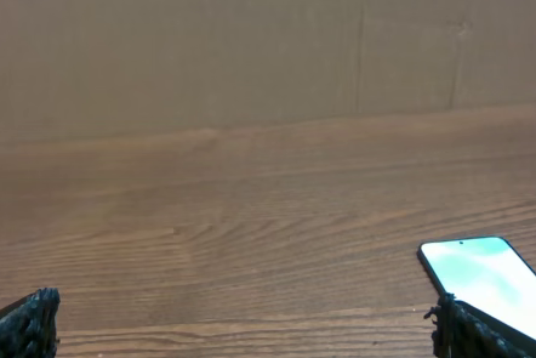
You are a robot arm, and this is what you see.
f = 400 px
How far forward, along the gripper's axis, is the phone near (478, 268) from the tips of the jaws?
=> The phone near (478, 268) is 17.6 centimeters ahead.
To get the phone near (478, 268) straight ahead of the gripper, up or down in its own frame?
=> Move down.
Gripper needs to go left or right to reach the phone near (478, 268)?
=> I'd say right.
